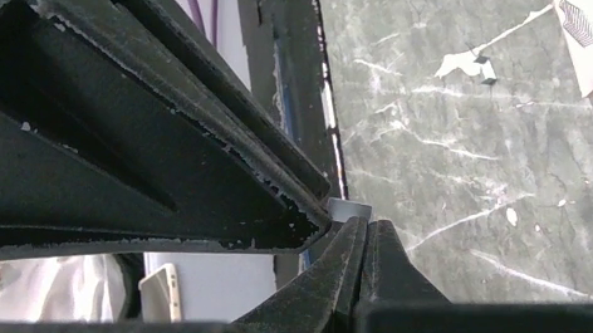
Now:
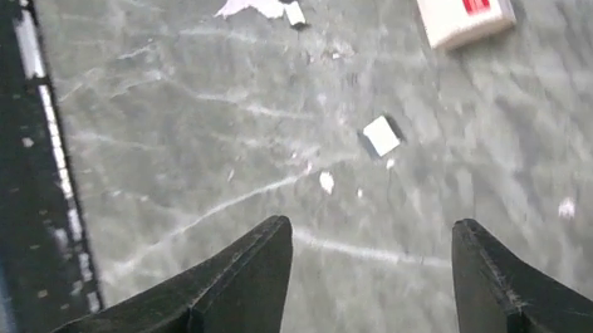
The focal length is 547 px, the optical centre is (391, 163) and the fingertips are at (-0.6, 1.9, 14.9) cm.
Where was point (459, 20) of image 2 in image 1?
out of view
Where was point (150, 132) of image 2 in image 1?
[393, 169]
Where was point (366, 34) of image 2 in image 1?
[542, 85]
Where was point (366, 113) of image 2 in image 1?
[542, 156]
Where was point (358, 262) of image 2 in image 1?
[536, 289]
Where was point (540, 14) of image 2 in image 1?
out of view
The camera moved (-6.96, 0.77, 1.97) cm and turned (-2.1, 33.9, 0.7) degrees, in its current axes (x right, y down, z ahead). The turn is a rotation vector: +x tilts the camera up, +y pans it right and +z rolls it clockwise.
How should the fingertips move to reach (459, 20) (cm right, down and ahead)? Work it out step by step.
Same point in image 1: out of view, so can't triangulate
Depth: about 18.4 cm
Right of the camera = (x - centre x) * depth / focal length = (459 - 391) * 18.4 / 547 = 2.3 cm
Down from the camera = (y - centre y) * depth / focal length = (20 - 163) * 18.4 / 547 = -4.8 cm
Offset = (right, down, depth) - fingertips = (2.3, -4.8, 18.4) - (-0.6, 1.9, 14.9) = (2.9, -6.7, 3.5) cm
Would closing now pinch that exact spot? no
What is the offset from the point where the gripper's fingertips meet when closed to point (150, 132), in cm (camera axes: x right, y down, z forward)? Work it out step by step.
Same point in image 1: (393, 169)
Lens distortion: small
Without the rotation = (393, 169) rotated by (2.1, -33.9, -0.7) degrees = (26, 150)
Parallax in x = 26 - 150 = -124 px
Pixels from centre = 26 - 391 = -365 px
Depth = (focal length * move right - pixels from centre * move ahead) / parallax = (547 * (-6.96) - (-365) * 1.97) / (-124) = (-3807.12 - (-719.05)) / (-124) = -3088.07 / (-124) = 24.9 cm
Right of the camera = (x - centre x) * depth / focal length = (150 - 391) * 24.9 / 547 = -11.0 cm
Down from the camera = (y - centre y) * depth / focal length = (132 - 163) * 24.9 / 547 = -1.4 cm
Offset = (right, down, depth) - fingertips = (-11.0, -1.4, 24.9) - (-0.6, 1.9, 14.9) = (-10.4, -3.3, 10.0) cm
Would closing now pinch that exact spot? no
